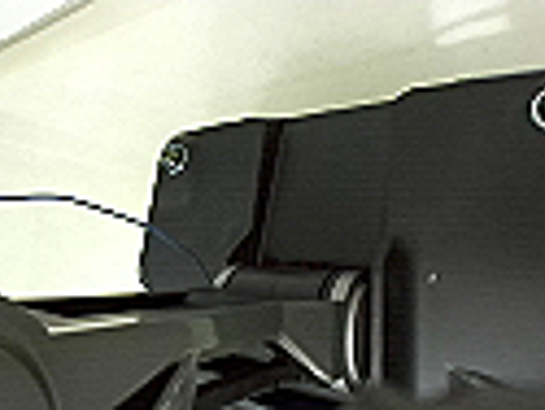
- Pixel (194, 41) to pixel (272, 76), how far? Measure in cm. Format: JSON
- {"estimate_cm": 30.7}
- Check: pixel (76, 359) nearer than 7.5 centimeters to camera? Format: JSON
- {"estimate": false}
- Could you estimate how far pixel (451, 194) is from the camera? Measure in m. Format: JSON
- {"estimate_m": 0.442}
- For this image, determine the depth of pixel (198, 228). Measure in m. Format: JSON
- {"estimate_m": 0.630}
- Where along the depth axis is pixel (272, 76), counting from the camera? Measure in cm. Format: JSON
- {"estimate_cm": 95.0}
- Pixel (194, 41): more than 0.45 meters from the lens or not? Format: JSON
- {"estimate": true}
